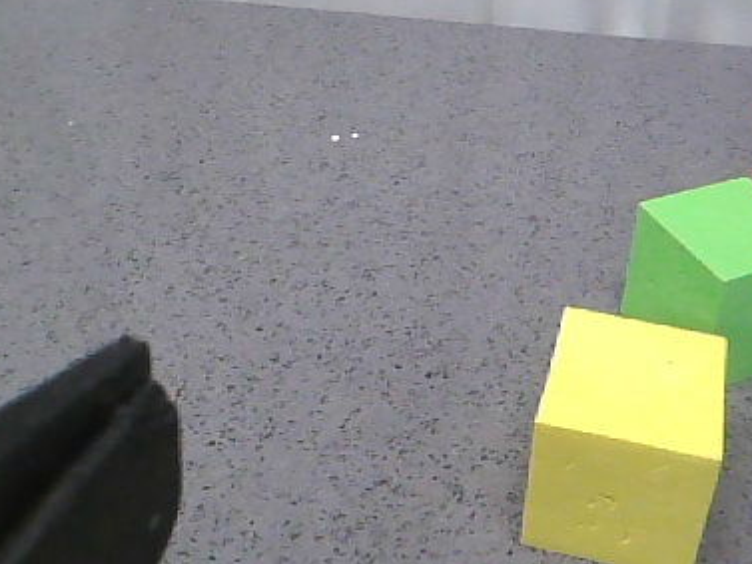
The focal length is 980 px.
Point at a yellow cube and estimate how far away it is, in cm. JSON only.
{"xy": [627, 437], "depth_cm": 30.8}
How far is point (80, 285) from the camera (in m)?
0.45
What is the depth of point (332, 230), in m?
0.49
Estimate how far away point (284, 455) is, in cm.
37.1
